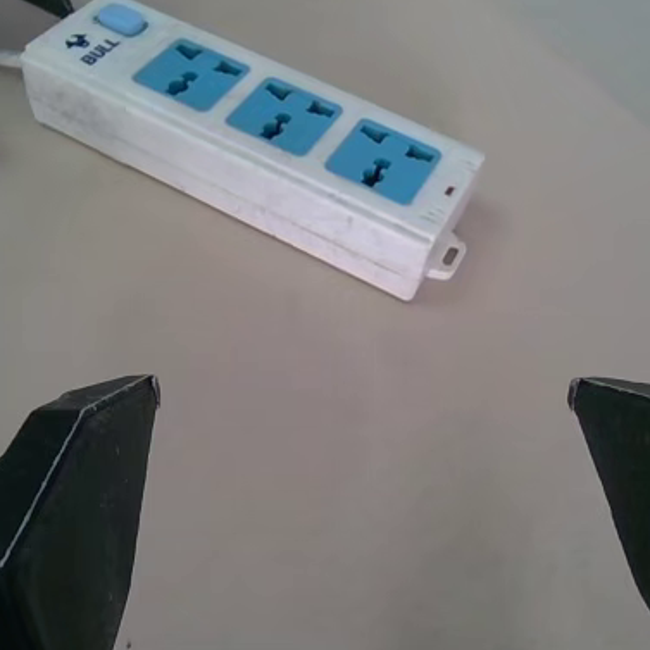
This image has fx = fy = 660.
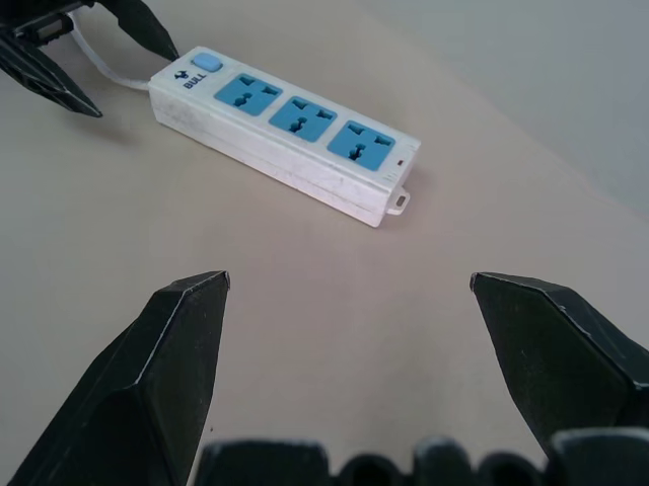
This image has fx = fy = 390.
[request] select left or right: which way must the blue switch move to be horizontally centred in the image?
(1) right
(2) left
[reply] (1) right
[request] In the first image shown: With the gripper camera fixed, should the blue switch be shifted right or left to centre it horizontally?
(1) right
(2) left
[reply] (1) right
